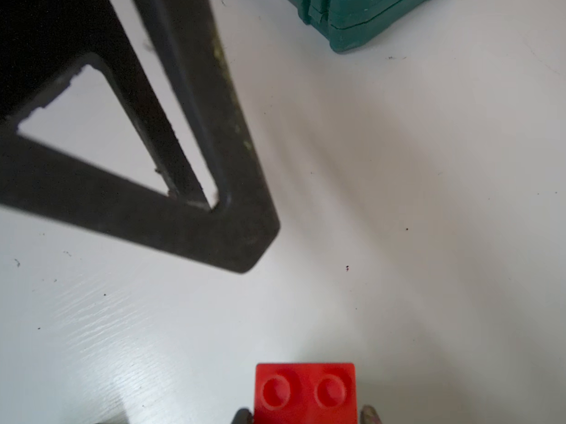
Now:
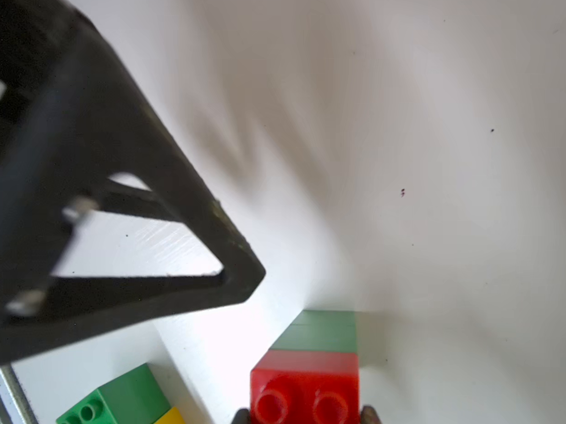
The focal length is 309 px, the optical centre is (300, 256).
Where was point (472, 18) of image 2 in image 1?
[384, 167]
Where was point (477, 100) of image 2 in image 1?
[391, 215]
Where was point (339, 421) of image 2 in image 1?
moved
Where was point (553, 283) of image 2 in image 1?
[458, 344]
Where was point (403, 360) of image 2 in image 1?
hidden
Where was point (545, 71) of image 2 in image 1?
[432, 201]
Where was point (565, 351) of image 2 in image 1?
[475, 401]
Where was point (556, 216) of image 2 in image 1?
[452, 294]
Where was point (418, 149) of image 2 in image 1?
[354, 243]
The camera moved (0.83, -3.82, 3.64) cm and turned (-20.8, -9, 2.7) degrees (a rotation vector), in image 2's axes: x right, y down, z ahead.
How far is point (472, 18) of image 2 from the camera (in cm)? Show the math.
Match in image 1: (384, 167)
Lens distortion: small, but non-square pixels can throw off triangulation
Depth ≈ 16.8 cm
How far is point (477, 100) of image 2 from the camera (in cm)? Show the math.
Match in image 1: (391, 215)
Lens distortion: small, but non-square pixels can throw off triangulation
Depth ≈ 16.7 cm
